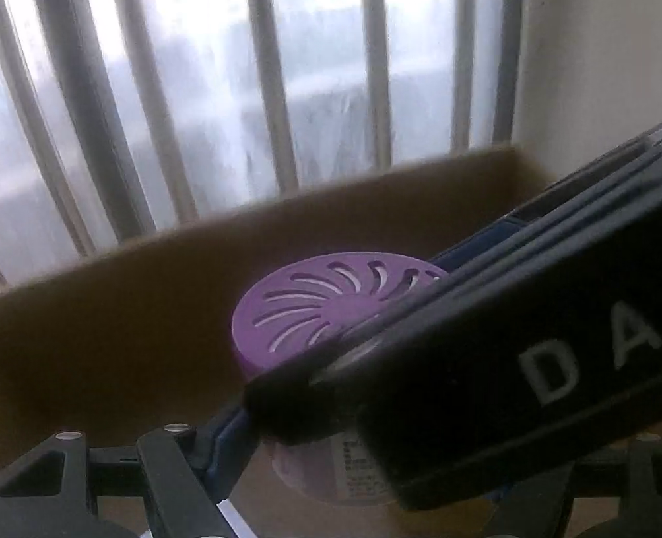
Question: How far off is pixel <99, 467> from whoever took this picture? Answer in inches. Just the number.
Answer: 3.4

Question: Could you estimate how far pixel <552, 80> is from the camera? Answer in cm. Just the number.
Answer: 57.7

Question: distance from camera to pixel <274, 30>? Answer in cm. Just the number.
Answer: 39.1

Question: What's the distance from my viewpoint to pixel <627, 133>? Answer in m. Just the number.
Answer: 0.600

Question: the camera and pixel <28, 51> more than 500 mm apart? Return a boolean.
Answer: False

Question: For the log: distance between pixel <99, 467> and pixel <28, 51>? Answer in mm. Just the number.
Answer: 366

